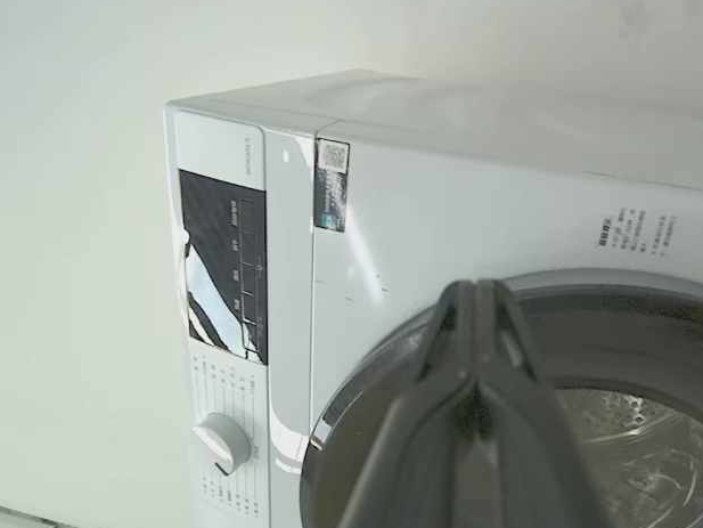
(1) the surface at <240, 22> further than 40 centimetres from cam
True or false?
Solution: true
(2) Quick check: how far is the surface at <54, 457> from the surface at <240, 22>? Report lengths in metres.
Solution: 1.106 metres
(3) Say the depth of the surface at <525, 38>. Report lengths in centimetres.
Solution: 86.0 centimetres
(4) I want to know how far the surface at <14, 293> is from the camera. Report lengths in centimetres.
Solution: 130.0 centimetres
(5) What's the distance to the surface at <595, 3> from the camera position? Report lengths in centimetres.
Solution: 81.0 centimetres
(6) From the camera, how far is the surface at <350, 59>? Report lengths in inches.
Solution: 37.2 inches
